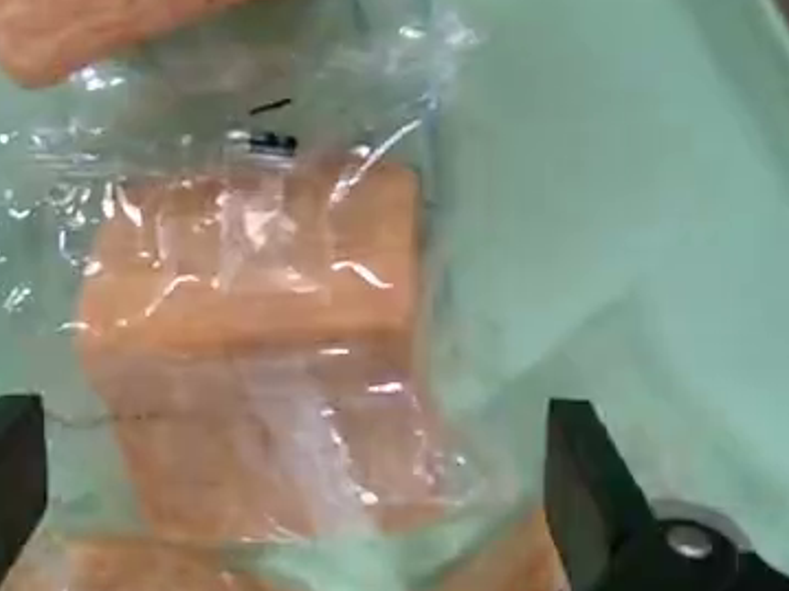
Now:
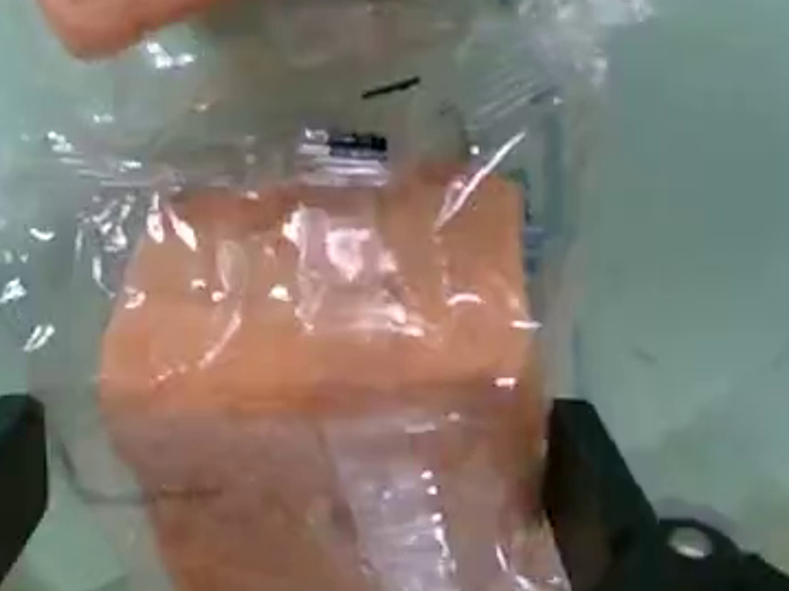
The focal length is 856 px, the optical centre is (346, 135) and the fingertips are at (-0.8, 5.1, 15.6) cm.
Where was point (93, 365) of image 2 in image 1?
[63, 319]
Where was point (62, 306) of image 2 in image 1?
[36, 271]
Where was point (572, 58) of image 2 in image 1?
[418, 84]
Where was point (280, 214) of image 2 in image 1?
[206, 199]
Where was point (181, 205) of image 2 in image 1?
[128, 191]
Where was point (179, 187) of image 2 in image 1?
[124, 177]
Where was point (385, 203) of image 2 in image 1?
[290, 190]
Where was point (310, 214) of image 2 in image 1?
[231, 199]
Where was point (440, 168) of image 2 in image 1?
[335, 162]
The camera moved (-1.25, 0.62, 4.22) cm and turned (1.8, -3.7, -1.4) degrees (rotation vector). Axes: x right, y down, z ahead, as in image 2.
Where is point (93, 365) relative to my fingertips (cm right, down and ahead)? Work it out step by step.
Match in image 1: (63, 319)
Lens distortion: too large to triangulate
Depth: about 19.4 cm
Right of the camera = (x - centre x) * depth / focal length = (93 - 346) * 19.4 / 856 = -5.7 cm
Down from the camera = (y - centre y) * depth / focal length = (365 - 135) * 19.4 / 856 = 5.2 cm
From the fingertips = (right, down, depth) - fingertips = (-5.7, 5.2, 19.4) - (-0.8, 5.1, 15.6) = (-4.9, 0.1, 3.8) cm
Between the fingers? no
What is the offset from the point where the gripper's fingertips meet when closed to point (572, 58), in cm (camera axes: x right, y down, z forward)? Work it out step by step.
Match in image 1: (418, 84)
Lens distortion: small
Corrected for the turn = (418, 84) rotated by (-1.8, 3.7, 1.4) degrees = (475, 113)
Disparity in x = 475 - 572 = -97 px
Pixels from centre = 475 - 346 = 129 px
Depth = (focal length * move right - pixels from centre * move ahead) / disparity = (856 * (-1.25) - 129 * 4.22) / (-97) = (-1070 - 544.38) / (-97) = -1614.38 / (-97) = 16.6 cm
Right of the camera = (x - centre x) * depth / focal length = (572 - 346) * 16.6 / 856 = 4.4 cm
Down from the camera = (y - centre y) * depth / focal length = (58 - 135) * 16.6 / 856 = -1.5 cm
From the fingertips = (right, down, depth) - fingertips = (4.4, -1.5, 16.6) - (-0.8, 5.1, 15.6) = (5.2, -6.6, 1.0) cm
Between the fingers? no
